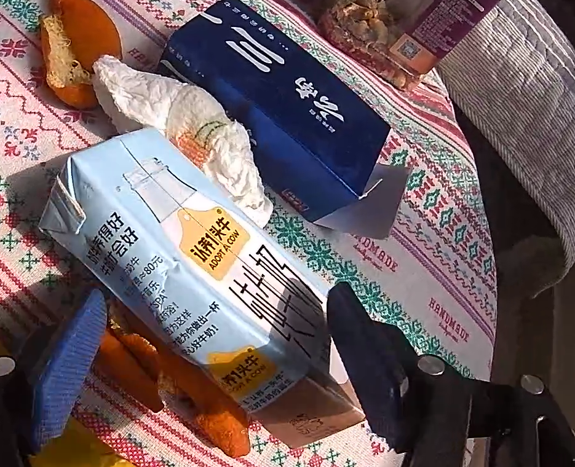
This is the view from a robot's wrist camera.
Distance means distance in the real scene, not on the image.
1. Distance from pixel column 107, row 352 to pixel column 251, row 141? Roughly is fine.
The actual distance between pixel column 251, row 141 and pixel column 107, row 352 is close to 100 millimeters.
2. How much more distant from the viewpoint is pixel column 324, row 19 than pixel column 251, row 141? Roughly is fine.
Measured from the camera, pixel column 324, row 19 sits behind pixel column 251, row 141 by 96 millimeters.
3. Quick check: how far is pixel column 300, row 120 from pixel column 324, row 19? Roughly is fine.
Going straight from pixel column 300, row 120 to pixel column 324, row 19 covers 152 millimeters.
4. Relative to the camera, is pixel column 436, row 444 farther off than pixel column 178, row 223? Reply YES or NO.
NO
